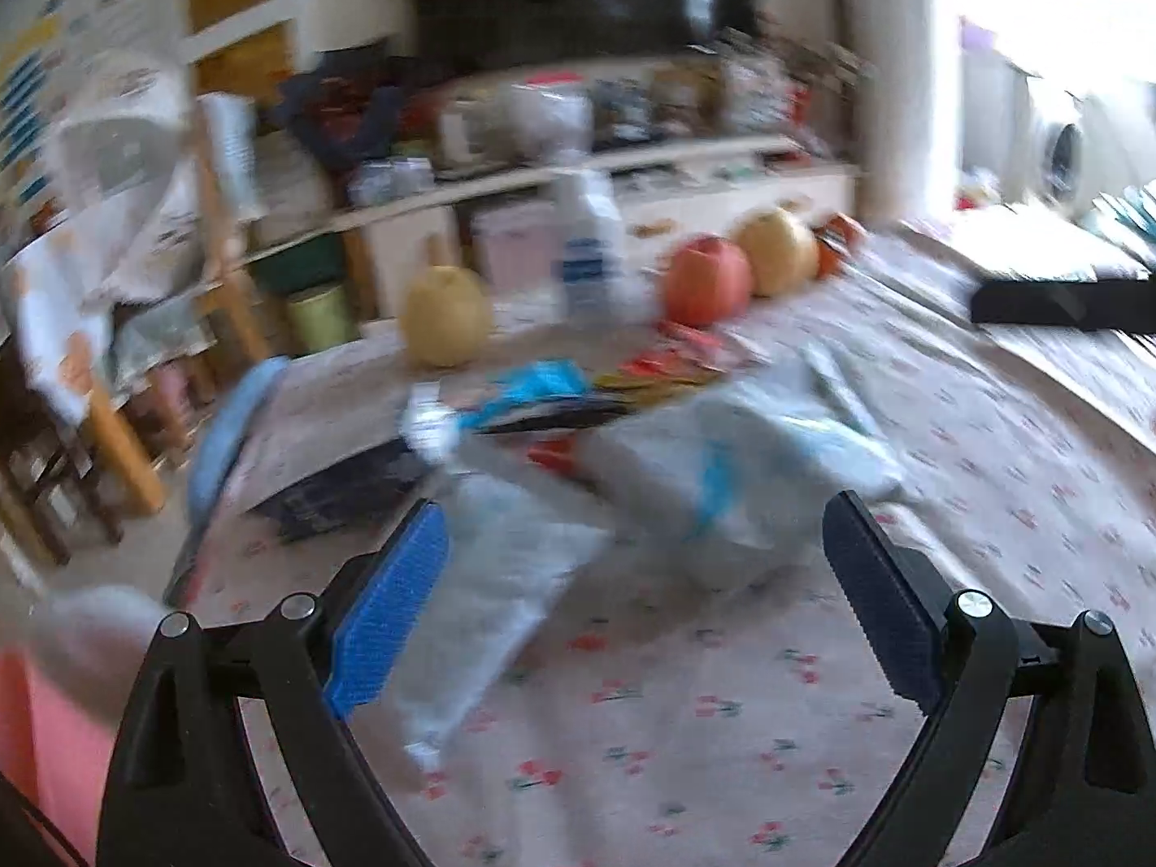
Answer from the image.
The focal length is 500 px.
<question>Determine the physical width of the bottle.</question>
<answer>Best guess: 4.9 cm.</answer>
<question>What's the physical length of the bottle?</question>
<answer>Roughly 12.3 cm at its longest.</answer>
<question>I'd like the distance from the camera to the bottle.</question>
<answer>I'd estimate 37.4 cm.</answer>
